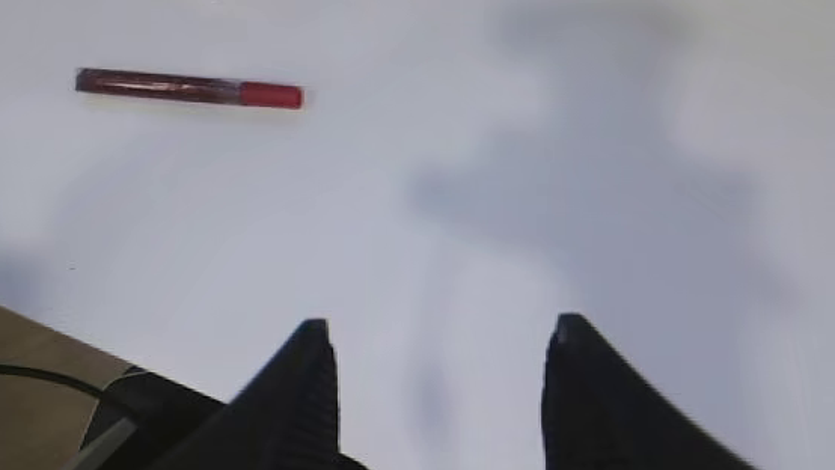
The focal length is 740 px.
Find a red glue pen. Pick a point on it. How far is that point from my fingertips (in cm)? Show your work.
Where the fingertips would meet: at (436, 337), depth ≈ 12.1 cm
Red glue pen: at (187, 89), depth ≈ 41.5 cm
Forward = object depth - fingertip depth = 41.5 - 12.1 = 29.4 cm
Right of the fingertips ≈ -14.2 cm
Down from the fingertips ≈ -7.8 cm
Straight-line distance = sqrt(forward^2 + right^2 + down^2) = sqrt(29.4^2 + (-14.2)^2 + (-7.8)^2) = 33.6 cm
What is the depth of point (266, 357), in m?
0.395
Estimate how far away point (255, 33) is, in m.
0.431
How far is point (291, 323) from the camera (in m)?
0.397
